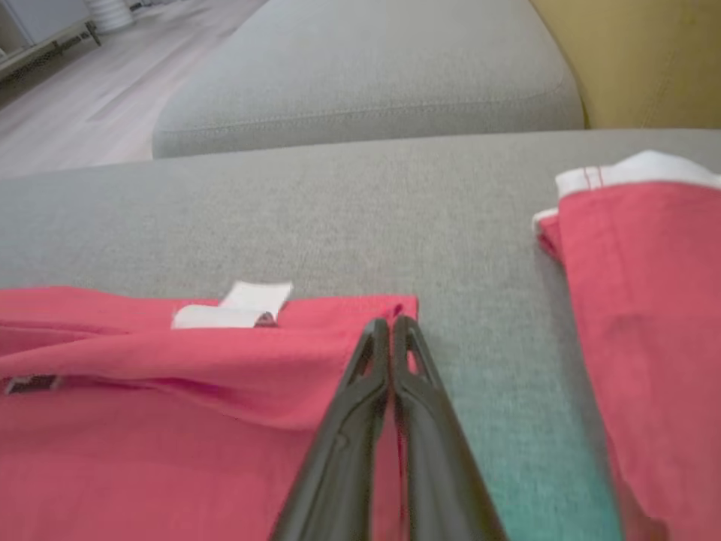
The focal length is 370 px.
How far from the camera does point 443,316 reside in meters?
0.16

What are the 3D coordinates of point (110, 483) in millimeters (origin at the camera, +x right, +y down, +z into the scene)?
(-82, 69, 119)

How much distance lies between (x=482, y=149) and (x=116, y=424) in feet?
0.87

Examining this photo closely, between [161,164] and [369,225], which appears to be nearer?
[369,225]

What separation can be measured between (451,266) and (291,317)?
0.265 feet

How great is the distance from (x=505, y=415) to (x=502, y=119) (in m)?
0.36

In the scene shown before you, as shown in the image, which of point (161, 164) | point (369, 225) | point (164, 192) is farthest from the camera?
point (161, 164)

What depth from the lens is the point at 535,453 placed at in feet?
0.38

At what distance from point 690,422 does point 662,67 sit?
383 mm

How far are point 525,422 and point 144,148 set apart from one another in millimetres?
1475

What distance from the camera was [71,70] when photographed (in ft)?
7.32

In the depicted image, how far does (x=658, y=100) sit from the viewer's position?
341 millimetres

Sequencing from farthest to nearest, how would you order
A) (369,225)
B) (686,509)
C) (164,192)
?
(164,192) → (369,225) → (686,509)

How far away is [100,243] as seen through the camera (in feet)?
0.79

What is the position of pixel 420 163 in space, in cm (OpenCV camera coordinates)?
(4.1, -7.4, 26.0)

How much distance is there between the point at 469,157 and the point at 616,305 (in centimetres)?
17.5

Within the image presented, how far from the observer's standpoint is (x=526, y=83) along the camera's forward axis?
0.40 meters

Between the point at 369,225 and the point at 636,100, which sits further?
the point at 636,100

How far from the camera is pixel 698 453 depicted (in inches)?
3.18

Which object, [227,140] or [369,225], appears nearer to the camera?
[369,225]

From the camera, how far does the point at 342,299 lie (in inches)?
5.89

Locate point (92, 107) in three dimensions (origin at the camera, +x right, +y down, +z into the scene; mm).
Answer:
(-1145, -693, 1685)

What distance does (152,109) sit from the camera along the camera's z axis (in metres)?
1.54
